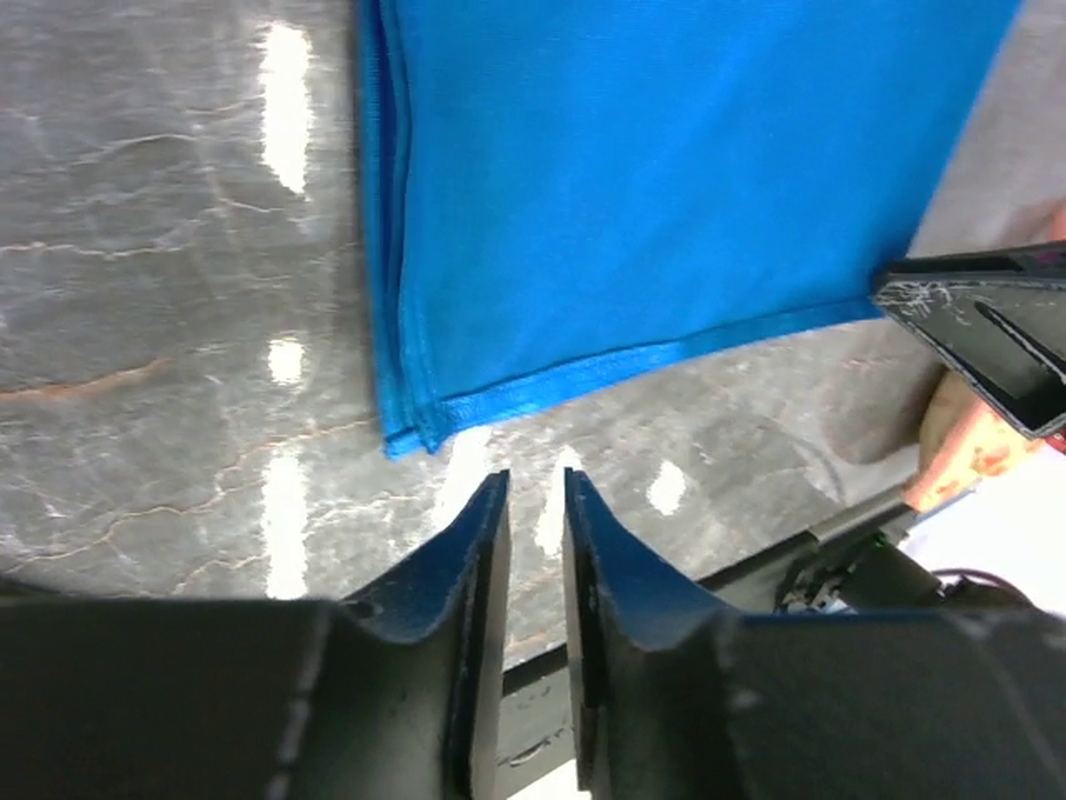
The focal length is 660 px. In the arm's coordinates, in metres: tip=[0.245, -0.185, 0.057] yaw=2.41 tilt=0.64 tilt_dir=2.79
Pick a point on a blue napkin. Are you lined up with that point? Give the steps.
Blue napkin: pixel (617, 190)
Spot straight below the gripper: (442, 388)
Offset right in the image ≈ 0.059 m
Offset up in the image ≈ 0.042 m
Image right, in the arm's axes = (cos(yaw), sin(yaw)) = (cos(2.41), sin(2.41)) = (-0.744, 0.668)
Image up, in the arm's axes = (-sin(yaw), cos(yaw)) = (-0.668, -0.744)
Move = offset right * image right + offset up * image up = 0.059 * (-0.744, 0.668) + 0.042 * (-0.668, -0.744) = (-0.072, 0.008) m
Target = tip + move = (0.245, -0.185) + (-0.072, 0.008) = (0.173, -0.177) m
Distance to move = sqrt((-0.072)^2 + 0.008^2) = 0.072 m
Lined up (within 0.02 m)? 0.072 >= 0.02, so no
